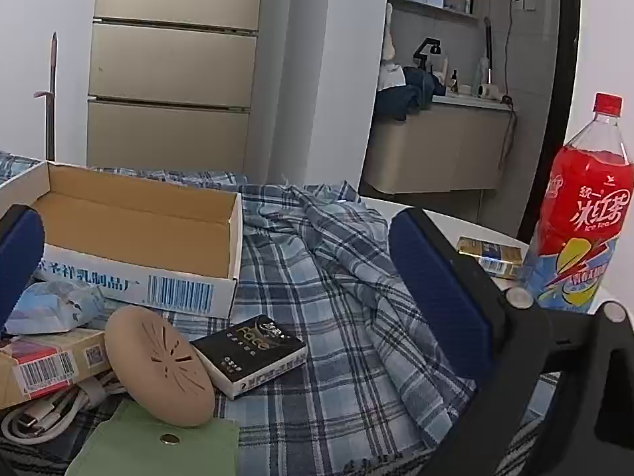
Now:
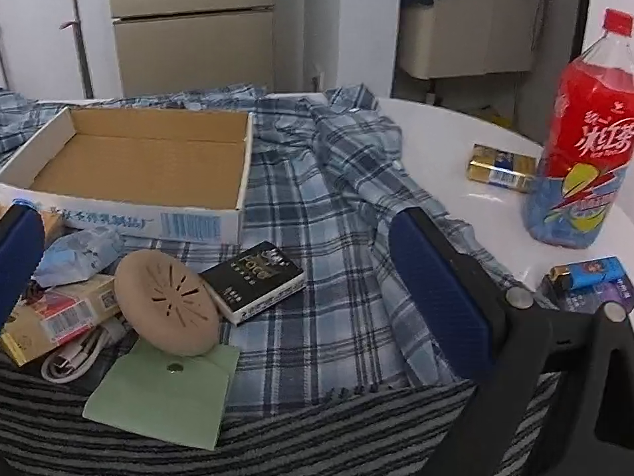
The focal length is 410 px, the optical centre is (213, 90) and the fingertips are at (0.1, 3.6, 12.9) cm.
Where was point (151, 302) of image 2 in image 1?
[148, 360]
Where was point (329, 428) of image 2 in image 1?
out of view
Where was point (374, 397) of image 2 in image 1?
[405, 462]
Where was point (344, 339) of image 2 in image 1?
[352, 414]
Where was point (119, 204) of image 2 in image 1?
[102, 260]
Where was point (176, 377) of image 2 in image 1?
[172, 448]
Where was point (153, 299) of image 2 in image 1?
[150, 357]
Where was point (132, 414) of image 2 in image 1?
out of view
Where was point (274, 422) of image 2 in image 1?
out of view
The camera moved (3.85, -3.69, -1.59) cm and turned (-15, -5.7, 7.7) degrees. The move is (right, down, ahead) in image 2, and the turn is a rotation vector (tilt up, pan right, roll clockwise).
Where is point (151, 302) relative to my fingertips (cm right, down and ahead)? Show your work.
Match in image 1: (148, 360)
Lens distortion: too large to triangulate
Depth by eye ~ 21.4 cm
Right of the camera ~ -3.7 cm
Down from the camera ~ 12.4 cm
Offset = (right, down, depth) - fingertips = (-3.7, 12.4, 21.4) - (0.1, 3.6, 12.9) = (-3.8, 8.8, 8.5) cm
Between the fingers? no
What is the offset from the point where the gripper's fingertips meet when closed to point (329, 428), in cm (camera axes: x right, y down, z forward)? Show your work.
Match in image 1: out of view, so can't triangulate
Depth by eye ~ 13.9 cm
Right of the camera ~ 5.5 cm
Down from the camera ~ 16.1 cm
Offset = (right, down, depth) - fingertips = (5.5, 16.1, 13.9) - (0.1, 3.6, 12.9) = (5.4, 12.5, 1.0) cm
Between the fingers? no
